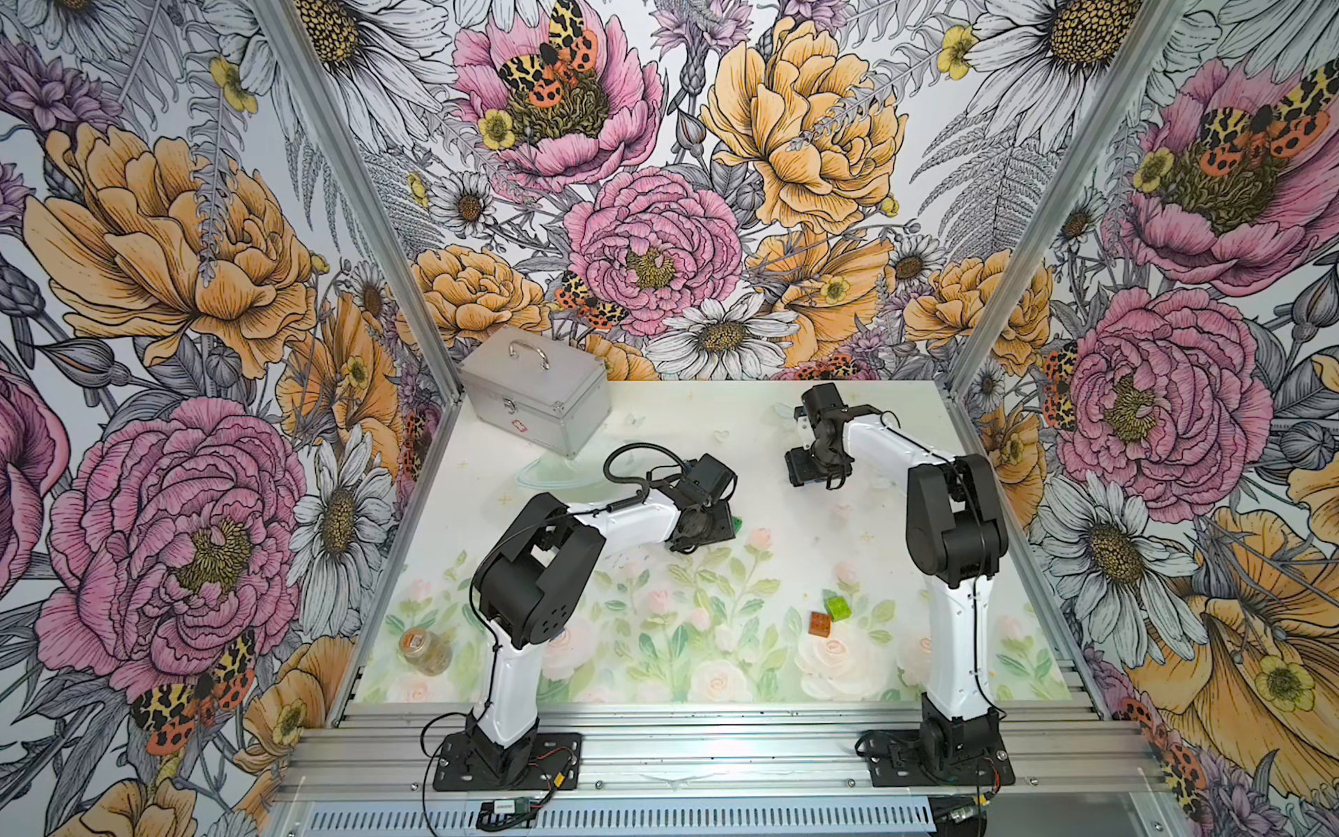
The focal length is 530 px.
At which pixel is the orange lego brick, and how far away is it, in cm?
(819, 625), 86.7 cm
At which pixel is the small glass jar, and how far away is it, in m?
(430, 653), 0.807 m
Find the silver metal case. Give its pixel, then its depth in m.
(548, 389), 1.032 m
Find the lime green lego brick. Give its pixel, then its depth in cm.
(838, 607), 88.9 cm
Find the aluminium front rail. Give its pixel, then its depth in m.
(328, 755), 0.828 m
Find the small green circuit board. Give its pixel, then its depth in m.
(517, 811), 0.714 m
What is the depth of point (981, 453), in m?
1.18
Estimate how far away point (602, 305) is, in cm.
110.5
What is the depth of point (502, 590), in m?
0.53
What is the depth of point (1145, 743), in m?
0.78
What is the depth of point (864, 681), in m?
0.84
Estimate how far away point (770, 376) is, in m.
1.28
